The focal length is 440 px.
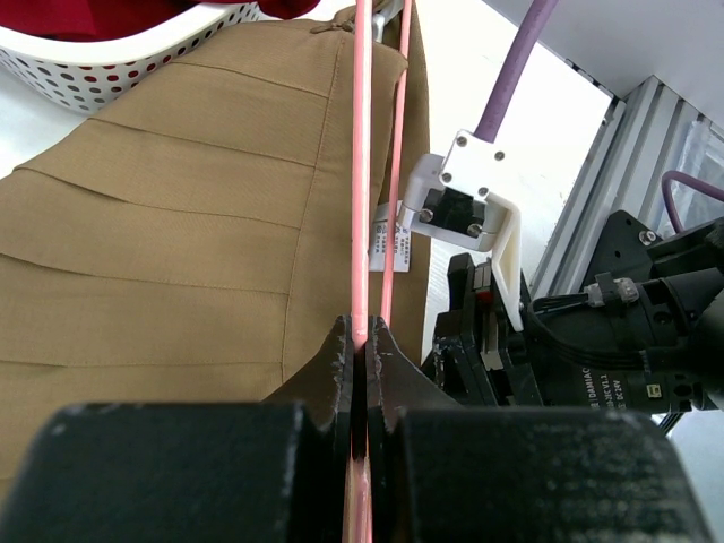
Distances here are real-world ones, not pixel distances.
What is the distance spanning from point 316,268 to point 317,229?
0.023 metres

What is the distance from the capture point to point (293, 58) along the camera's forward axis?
0.259m

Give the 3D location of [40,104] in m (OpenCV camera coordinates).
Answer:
(-0.217, -0.108, 0.288)

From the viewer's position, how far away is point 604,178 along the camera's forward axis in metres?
0.430

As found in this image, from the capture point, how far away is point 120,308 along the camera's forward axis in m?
0.226

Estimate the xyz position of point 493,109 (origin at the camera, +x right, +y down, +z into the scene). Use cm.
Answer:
(4.3, -5.4, 14.9)

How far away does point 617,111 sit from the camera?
0.490 meters

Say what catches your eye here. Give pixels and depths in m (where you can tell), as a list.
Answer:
- skirt [170,249]: 0.238 m
- hanger [361,170]
- basket [125,62]: 0.230 m

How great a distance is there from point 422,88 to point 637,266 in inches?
9.58

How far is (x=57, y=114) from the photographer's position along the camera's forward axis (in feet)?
0.948

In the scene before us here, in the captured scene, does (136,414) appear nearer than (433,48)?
Yes

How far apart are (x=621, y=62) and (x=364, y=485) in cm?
56.7

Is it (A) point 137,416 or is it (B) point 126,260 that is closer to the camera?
(A) point 137,416

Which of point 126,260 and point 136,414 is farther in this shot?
point 126,260

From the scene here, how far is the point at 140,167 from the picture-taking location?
23.8 centimetres

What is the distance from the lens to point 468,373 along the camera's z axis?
6.95 inches

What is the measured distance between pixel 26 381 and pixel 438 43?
411 millimetres

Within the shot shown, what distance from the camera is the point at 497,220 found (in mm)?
157
